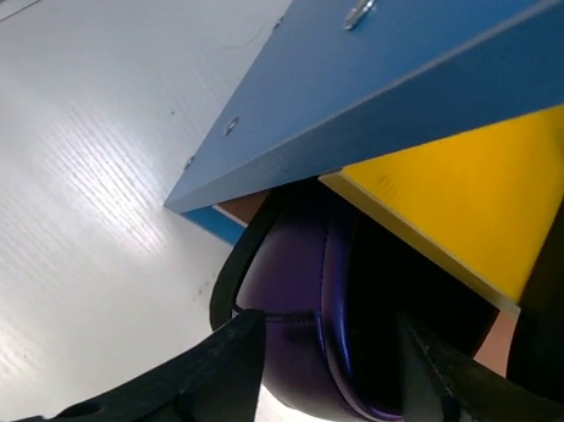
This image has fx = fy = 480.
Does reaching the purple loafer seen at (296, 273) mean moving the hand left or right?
left
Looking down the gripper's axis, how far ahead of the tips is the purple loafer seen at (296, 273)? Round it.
2 centimetres
